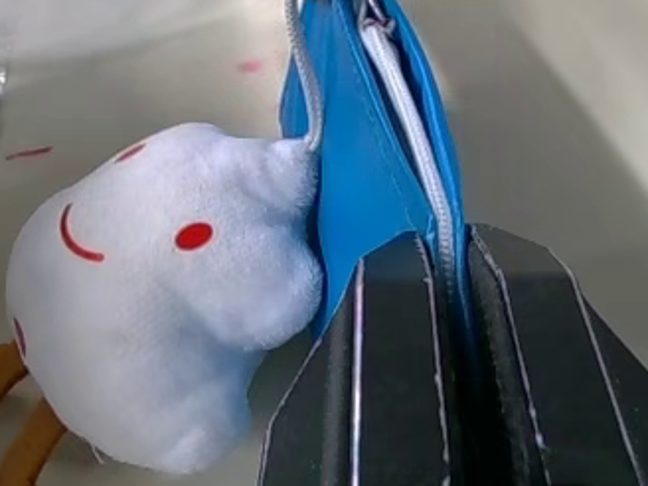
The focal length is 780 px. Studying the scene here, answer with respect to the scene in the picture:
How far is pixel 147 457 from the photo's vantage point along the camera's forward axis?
0.155 meters

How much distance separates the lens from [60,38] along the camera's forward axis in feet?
1.035

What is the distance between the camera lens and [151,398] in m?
0.153

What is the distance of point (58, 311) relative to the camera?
0.157 m

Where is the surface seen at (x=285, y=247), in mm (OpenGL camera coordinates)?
(-8, -1, -160)

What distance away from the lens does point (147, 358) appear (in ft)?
0.502

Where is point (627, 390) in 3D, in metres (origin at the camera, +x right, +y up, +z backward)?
(0.026, -0.013, -0.066)

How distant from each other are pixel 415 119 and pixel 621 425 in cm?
5.1

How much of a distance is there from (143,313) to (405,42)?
0.244ft

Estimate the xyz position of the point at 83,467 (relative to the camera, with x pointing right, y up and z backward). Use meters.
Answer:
(-0.053, -0.050, -0.179)

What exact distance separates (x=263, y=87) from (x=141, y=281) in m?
0.123

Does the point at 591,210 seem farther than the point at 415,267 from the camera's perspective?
Yes

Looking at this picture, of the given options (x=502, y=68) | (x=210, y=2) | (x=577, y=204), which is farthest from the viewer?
(x=210, y=2)

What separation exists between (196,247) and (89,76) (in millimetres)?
163

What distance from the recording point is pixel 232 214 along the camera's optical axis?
158 millimetres

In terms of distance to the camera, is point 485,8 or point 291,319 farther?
point 485,8

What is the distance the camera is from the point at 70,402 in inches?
6.12

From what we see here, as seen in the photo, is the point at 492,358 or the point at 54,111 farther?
the point at 54,111

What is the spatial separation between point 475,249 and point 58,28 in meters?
0.283

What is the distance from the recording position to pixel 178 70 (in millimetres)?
281

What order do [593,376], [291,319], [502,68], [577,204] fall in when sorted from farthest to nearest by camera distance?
1. [502,68]
2. [577,204]
3. [291,319]
4. [593,376]

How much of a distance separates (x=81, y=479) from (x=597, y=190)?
5.59 inches

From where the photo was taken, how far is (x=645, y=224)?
0.615 feet
